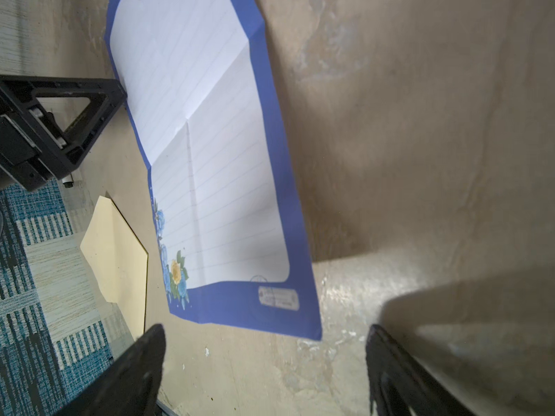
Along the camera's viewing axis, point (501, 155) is 7 centimeters out.
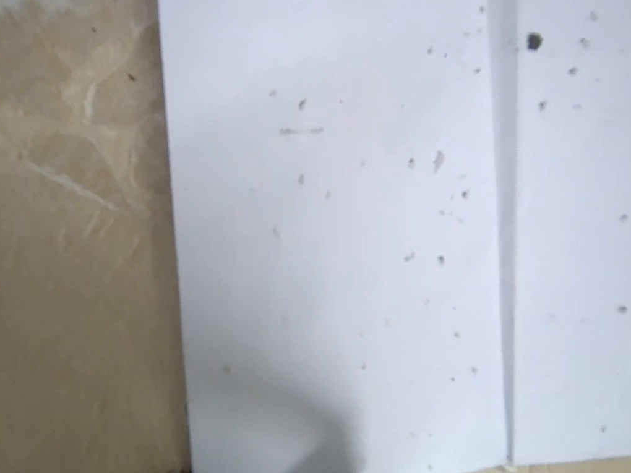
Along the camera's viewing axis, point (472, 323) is 11 centimeters out.
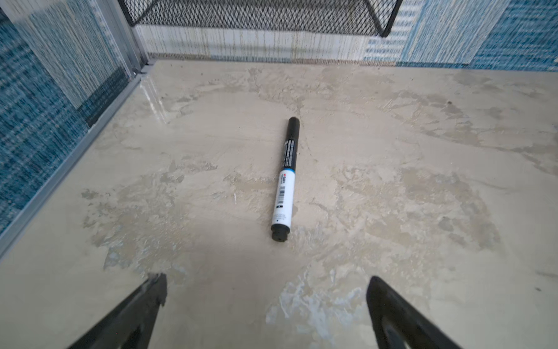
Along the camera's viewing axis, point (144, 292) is 8 centimeters out.
